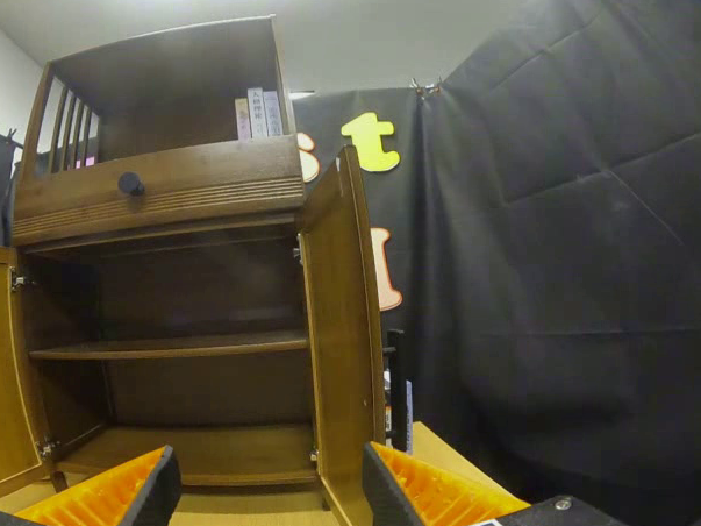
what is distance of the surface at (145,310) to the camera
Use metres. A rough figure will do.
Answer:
The depth is 0.79m.
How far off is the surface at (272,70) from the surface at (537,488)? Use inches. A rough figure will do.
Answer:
They're about 53in apart.
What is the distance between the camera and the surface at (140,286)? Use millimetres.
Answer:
Estimated at 795mm.
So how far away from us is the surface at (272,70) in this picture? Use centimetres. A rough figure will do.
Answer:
About 83cm.
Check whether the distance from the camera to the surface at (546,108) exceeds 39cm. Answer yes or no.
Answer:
yes
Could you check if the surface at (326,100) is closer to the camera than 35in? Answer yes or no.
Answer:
no
